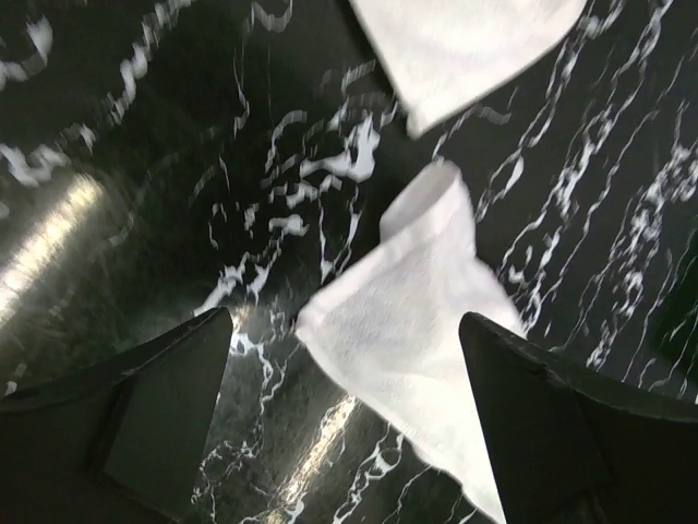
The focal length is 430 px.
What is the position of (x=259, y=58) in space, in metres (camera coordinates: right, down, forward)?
(-0.051, -0.115, 0.234)

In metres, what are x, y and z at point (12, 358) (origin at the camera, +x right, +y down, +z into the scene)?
(-0.165, 0.045, 0.205)

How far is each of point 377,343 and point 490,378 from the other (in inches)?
5.91

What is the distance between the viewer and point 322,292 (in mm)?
265

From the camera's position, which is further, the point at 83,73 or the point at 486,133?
the point at 486,133

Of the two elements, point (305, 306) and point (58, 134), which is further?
point (305, 306)

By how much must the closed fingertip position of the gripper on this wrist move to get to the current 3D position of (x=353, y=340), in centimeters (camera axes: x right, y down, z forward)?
(0.4, 2.7, 11.6)

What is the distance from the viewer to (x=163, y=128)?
21.9 centimetres

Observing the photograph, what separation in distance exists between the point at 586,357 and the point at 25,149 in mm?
429

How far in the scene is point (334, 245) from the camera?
0.267 m

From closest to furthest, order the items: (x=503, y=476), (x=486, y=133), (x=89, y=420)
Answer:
(x=89, y=420), (x=503, y=476), (x=486, y=133)

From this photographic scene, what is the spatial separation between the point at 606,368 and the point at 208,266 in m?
0.367

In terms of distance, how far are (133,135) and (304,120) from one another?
3.64 inches

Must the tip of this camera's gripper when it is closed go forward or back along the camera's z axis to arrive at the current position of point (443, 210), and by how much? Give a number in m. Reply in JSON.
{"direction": "forward", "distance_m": 0.091}

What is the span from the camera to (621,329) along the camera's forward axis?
395 mm

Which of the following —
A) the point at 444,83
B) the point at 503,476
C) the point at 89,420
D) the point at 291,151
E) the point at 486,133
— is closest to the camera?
the point at 89,420

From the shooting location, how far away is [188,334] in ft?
0.368

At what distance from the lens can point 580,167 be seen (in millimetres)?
348

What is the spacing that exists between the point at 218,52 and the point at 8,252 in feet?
0.472

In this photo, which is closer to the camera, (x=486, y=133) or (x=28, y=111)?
(x=28, y=111)

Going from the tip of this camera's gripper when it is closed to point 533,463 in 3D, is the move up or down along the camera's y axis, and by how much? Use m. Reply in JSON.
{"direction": "down", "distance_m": 0.022}

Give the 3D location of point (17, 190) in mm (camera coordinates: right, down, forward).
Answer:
(-156, -35, 197)

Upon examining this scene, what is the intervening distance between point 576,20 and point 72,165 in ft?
1.111

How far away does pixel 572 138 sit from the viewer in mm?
340

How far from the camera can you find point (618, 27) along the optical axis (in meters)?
0.346

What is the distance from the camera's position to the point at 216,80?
22.7 centimetres

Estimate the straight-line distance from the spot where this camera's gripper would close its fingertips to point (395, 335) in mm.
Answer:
122
